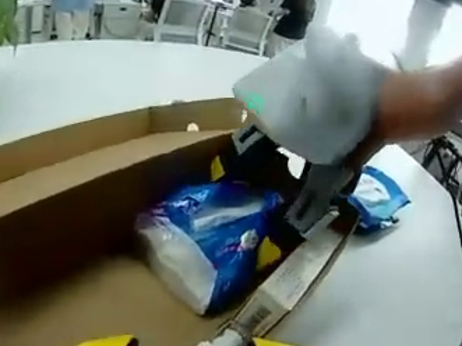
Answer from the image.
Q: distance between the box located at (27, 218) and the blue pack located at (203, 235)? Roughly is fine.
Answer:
roughly 13 cm
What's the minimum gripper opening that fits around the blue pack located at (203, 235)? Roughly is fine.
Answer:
roughly 11 cm
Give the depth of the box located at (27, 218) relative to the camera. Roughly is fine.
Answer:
roughly 17 cm
